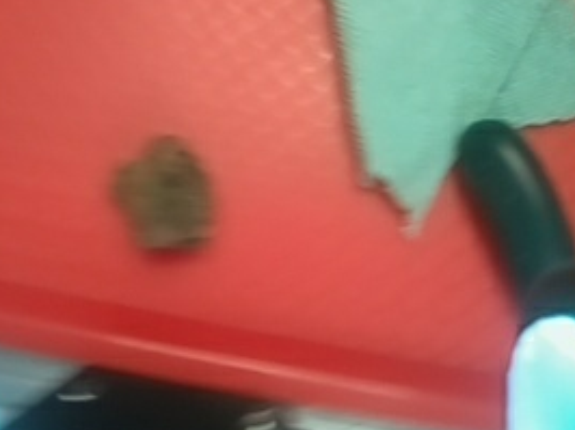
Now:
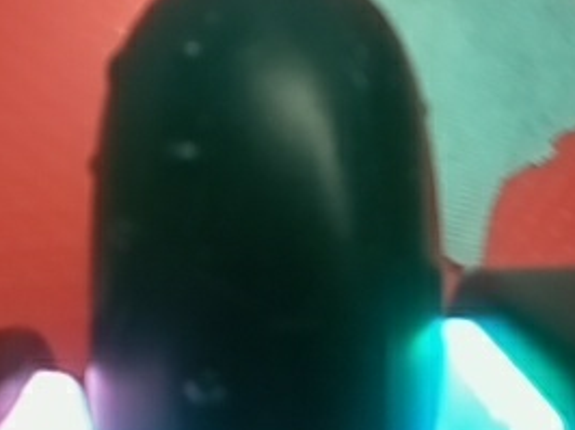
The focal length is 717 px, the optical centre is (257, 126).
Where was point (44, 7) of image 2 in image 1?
out of view
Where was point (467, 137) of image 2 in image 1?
[444, 101]
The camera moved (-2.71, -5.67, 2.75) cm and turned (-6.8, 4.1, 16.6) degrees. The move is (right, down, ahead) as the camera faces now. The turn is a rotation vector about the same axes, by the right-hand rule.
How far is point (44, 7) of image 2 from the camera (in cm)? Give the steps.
Same point in image 1: out of view, so can't triangulate
Depth by eye: about 22.4 cm
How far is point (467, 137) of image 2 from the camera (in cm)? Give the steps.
Same point in image 1: (444, 101)
Lens distortion: small
With the camera's turn undone = (444, 101) rotated by (6.8, -4.1, -16.6) degrees = (366, -28)
Shift in y = -28 - 137 = -165 px
Pixels from centre = -28 - 126 = -154 px
Depth = (focal length * move down - pixels from centre * move ahead) / shift = (717 * (-5.67) - (-154) * 2.75) / (-165) = (-4065.39 - (-423.5)) / (-165) = -3641.89 / (-165) = 22.1 cm
